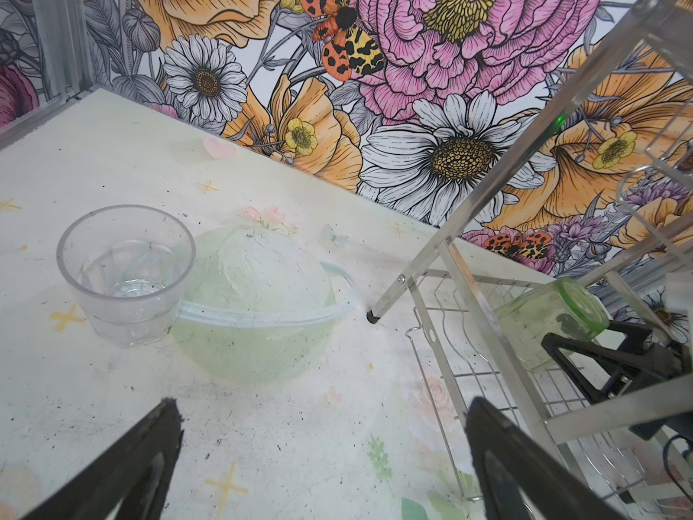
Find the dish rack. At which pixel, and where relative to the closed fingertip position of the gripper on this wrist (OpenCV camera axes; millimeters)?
(451, 261), offset (102, -47, 178)

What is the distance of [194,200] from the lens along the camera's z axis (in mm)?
367

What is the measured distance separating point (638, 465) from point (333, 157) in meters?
0.632

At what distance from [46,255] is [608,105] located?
75.9cm

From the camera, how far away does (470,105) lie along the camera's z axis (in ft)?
1.565

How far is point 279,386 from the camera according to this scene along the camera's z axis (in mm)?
281

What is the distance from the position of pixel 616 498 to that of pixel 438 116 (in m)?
0.536

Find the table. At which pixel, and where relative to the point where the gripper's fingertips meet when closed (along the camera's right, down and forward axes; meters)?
(33, 395), offset (-0.218, 0.044, 0.101)

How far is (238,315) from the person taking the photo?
304 mm

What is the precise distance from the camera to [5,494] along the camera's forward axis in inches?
6.59

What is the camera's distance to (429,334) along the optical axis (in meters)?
0.303

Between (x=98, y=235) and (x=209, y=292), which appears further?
(x=209, y=292)

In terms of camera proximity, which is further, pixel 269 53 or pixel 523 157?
pixel 269 53

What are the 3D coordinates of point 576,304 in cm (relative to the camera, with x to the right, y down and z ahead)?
(26.8, 4.8, 36.5)

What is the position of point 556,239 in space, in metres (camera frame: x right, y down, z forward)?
(0.459, -0.042, 0.678)

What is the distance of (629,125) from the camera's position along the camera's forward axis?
506mm

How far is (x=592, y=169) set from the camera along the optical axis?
1.829ft

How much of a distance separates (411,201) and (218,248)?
398mm

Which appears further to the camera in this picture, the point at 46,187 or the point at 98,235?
the point at 46,187
